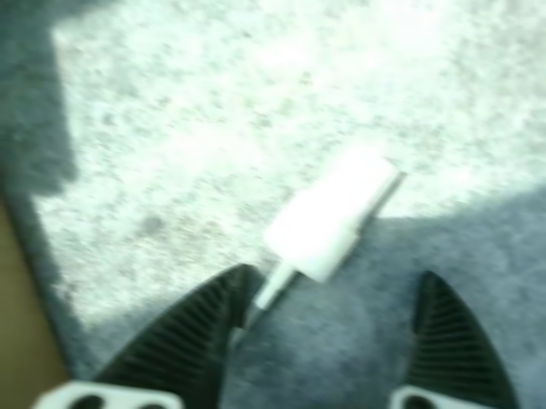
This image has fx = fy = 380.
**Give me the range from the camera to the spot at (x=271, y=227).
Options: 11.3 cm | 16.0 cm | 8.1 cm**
11.3 cm

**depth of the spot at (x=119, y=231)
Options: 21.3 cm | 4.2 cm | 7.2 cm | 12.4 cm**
12.4 cm

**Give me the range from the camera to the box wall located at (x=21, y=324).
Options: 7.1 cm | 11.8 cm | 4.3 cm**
11.8 cm

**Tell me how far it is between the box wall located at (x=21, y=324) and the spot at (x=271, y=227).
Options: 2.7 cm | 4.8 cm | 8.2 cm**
8.2 cm

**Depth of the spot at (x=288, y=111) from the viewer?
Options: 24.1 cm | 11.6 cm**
11.6 cm

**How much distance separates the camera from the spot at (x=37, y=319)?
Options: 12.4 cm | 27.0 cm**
12.4 cm

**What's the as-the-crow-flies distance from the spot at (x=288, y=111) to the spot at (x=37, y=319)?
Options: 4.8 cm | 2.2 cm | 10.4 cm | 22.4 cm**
10.4 cm

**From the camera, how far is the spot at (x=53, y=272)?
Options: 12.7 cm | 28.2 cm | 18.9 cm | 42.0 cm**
12.7 cm

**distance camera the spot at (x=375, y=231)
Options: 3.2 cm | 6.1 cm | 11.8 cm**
11.8 cm

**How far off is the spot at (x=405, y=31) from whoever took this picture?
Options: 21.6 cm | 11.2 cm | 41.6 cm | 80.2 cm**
11.2 cm

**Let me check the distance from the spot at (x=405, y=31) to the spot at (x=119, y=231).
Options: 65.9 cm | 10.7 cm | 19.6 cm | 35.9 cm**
10.7 cm

